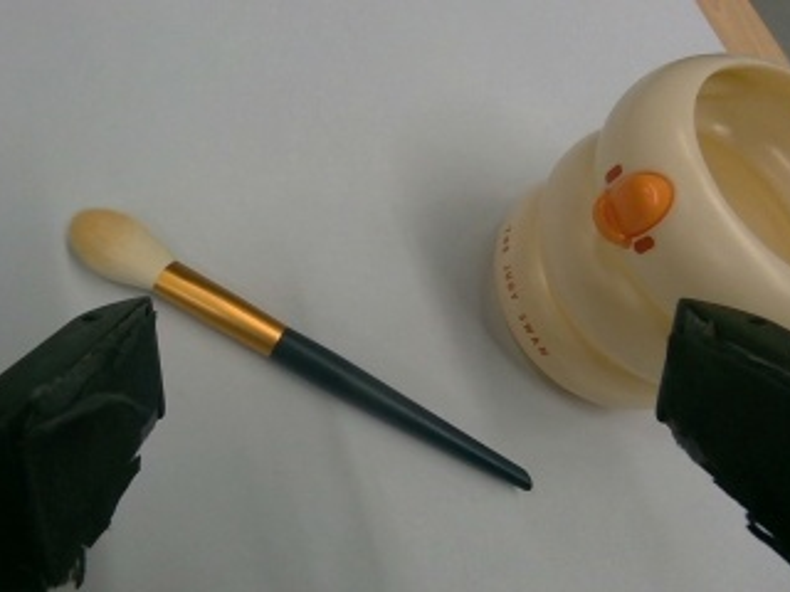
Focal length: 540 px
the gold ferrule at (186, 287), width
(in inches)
0.5 in.

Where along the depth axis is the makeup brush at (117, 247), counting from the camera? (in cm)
17.9 cm.

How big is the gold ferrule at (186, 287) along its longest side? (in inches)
1.8 in.

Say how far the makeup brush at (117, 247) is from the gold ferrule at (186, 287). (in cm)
2.6 cm.

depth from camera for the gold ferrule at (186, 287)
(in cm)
18.3 cm.

